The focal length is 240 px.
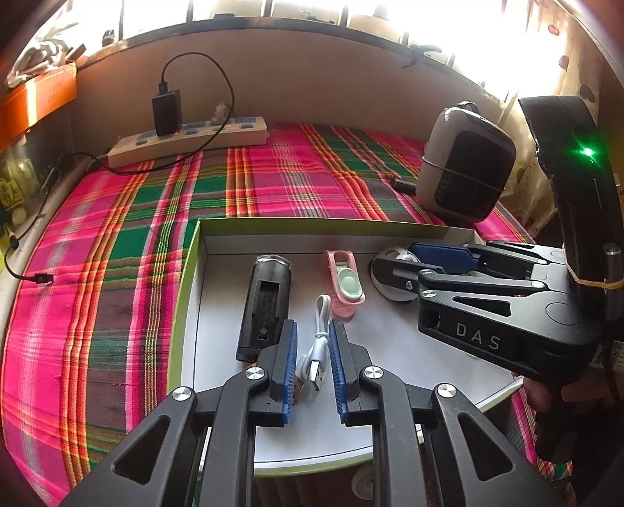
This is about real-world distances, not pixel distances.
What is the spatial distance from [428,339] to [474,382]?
0.05 m

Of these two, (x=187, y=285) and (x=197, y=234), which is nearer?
(x=187, y=285)

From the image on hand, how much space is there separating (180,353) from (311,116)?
0.46 meters

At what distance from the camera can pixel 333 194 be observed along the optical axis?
25.1cm

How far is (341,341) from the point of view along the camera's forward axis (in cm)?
10.0

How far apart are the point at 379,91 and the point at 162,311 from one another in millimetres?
515

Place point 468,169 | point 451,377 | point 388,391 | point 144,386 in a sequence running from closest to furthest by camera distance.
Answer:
point 388,391, point 144,386, point 451,377, point 468,169

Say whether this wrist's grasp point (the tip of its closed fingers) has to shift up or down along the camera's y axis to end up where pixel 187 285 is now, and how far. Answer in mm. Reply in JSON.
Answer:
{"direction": "up", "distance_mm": 23}

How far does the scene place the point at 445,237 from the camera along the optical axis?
0.19 m

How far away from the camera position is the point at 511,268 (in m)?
0.12

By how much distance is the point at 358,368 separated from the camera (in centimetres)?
8.4

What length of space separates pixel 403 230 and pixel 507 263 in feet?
0.28

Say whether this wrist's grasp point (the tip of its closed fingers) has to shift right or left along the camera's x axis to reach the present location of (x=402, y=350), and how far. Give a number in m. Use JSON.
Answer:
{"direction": "right", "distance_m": 0.060}

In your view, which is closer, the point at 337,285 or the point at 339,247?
the point at 337,285

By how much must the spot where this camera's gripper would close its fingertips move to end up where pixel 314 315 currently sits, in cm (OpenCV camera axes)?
(0.2, -0.2, 2.3)

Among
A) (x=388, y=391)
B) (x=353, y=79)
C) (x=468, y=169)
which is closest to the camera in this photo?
(x=388, y=391)

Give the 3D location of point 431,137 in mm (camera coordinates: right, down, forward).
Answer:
(131, -139, 213)

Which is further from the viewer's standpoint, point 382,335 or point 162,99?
point 162,99

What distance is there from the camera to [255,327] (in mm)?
120

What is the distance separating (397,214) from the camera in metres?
0.25

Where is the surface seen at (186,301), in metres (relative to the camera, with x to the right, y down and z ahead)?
(-0.069, 0.020, 0.119)

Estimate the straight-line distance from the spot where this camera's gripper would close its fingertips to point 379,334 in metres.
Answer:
0.05

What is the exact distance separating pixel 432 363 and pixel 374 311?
0.186 ft

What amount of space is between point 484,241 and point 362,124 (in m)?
0.35

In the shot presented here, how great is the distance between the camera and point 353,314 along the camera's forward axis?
158mm

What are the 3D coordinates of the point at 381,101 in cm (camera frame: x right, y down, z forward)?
(14.5, -34.0, 40.2)

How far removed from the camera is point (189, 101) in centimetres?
31.2
